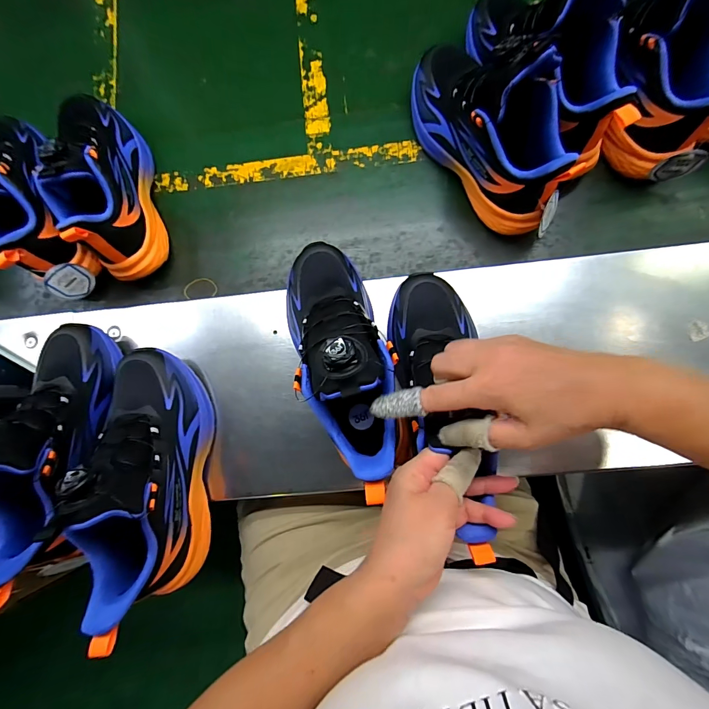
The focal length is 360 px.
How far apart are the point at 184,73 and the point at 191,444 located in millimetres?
515

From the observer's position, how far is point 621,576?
2.680 ft

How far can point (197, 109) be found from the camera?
50.5 centimetres

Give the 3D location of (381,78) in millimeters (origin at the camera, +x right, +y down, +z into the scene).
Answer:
(36, -369, 487)

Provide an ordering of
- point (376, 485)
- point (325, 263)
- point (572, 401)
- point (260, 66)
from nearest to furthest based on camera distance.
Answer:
point (572, 401) < point (376, 485) < point (325, 263) < point (260, 66)

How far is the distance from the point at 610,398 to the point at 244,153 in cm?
50.3

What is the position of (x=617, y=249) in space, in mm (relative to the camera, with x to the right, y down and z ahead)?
(312, -124, 432)

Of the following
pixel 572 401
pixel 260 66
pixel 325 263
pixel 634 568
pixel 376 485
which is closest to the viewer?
pixel 572 401

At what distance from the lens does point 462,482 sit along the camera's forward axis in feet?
0.884

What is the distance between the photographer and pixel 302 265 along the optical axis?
38.6cm

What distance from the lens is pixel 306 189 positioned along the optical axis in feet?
1.565

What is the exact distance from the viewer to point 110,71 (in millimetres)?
520

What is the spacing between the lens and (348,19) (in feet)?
1.653

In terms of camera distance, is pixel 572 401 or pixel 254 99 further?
pixel 254 99

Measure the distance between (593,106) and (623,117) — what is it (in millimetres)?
30

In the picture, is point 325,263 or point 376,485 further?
point 325,263

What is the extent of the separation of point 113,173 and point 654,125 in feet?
1.942

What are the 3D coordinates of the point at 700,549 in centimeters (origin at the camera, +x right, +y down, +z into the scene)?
(65.0, 36.7, 68.4)

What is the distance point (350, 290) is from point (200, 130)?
1.122 feet

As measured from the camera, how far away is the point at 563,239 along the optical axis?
44.1 centimetres

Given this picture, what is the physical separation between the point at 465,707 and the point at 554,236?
45.7 centimetres

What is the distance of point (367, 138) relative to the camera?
0.480 meters

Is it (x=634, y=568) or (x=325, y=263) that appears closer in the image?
(x=325, y=263)
